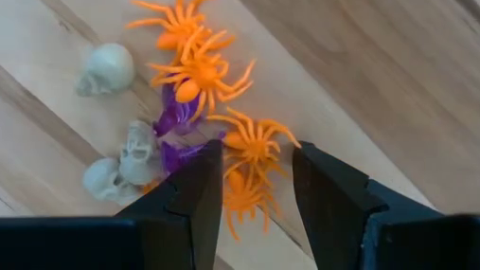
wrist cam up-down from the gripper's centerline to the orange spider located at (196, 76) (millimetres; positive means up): 28
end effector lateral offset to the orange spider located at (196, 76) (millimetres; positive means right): -22
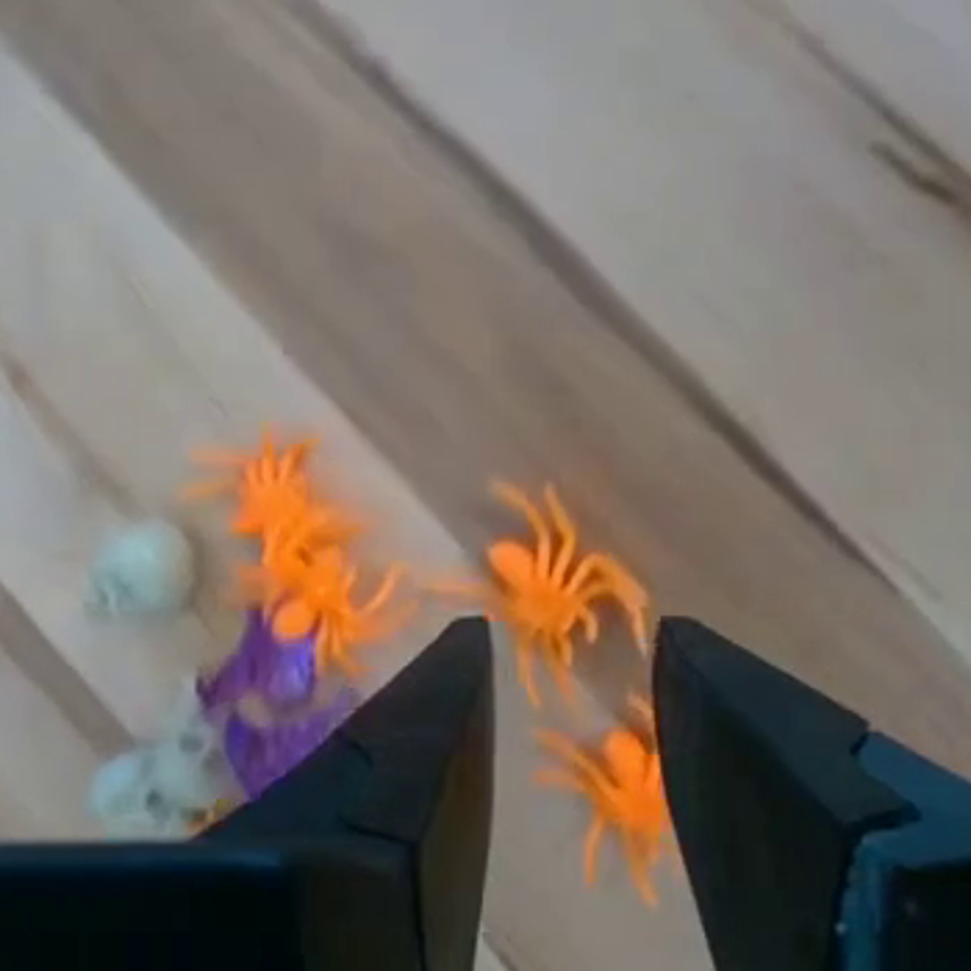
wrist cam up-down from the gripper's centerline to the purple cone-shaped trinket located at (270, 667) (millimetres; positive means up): -26
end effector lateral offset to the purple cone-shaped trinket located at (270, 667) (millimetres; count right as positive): -50
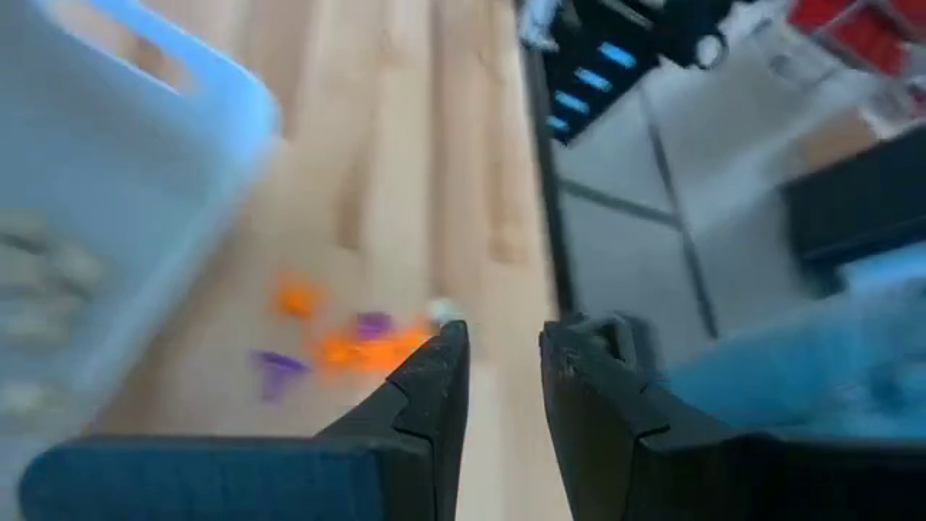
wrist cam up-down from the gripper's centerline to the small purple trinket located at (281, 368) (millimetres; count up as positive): -66
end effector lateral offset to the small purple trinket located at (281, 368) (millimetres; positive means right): -97
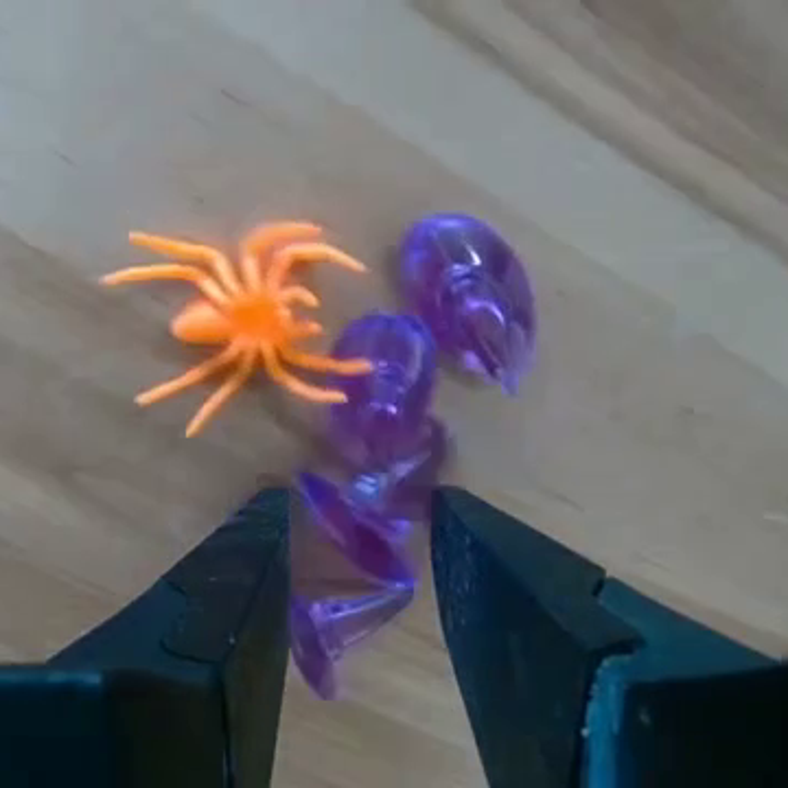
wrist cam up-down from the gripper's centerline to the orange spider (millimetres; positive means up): 32
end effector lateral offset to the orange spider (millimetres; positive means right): -19
